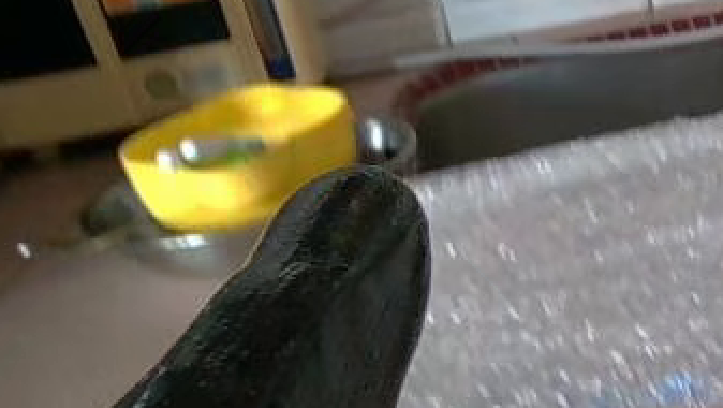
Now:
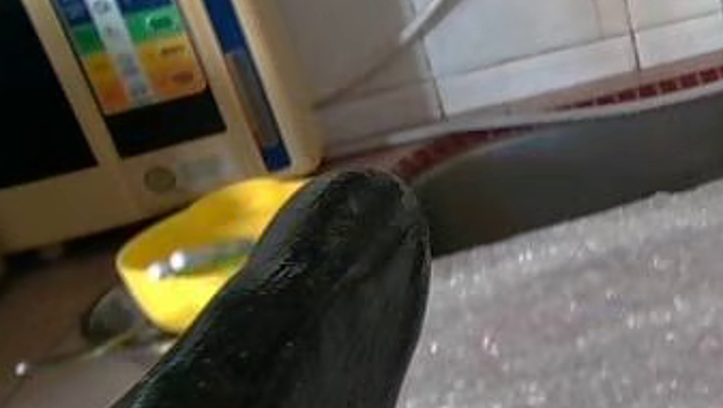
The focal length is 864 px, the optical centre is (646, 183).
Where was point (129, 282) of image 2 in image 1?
[132, 177]
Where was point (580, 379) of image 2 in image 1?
[599, 289]
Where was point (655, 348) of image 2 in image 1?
[676, 263]
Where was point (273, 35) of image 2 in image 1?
out of view
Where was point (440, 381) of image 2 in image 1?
[456, 285]
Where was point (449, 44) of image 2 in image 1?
out of view
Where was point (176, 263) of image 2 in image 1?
[187, 150]
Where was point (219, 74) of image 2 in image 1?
out of view
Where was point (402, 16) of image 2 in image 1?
out of view
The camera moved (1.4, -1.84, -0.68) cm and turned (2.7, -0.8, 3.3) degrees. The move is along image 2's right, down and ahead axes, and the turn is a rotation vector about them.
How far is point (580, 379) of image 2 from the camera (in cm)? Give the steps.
Same point in image 1: (599, 289)
Lens distortion: small
Without the rotation = (599, 289) rotated by (-2.7, 0.8, -3.3) degrees = (618, 333)
Disparity in y = 333 − 379 = -46 px
Pixels from centre = 333 − 183 = 150 px
Depth = (focal length × move down − pixels from centre × move ahead) / disparity = (864 × (-1.84) − 150 × (-0.68)) / (-46) = (-1589.76 − (-102)) / (-46) = -1487.76 / (-46) = 32.3 cm
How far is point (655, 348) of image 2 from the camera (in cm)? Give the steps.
Same point in image 1: (676, 263)
Lens distortion: small
Without the rotation = (676, 263) rotated by (-2.7, 0.8, -3.3) degrees = (694, 302)
Disparity in y = 302 − 348 = -46 px
Pixels from centre = 302 − 183 = 119 px
Depth = (focal length × move down − pixels from centre × move ahead) / disparity = (864 × (-1.84) − 119 × (-0.68)) / (-46) = (-1589.76 − (-80.92)) / (-46) = -1508.84 / (-46) = 32.8 cm
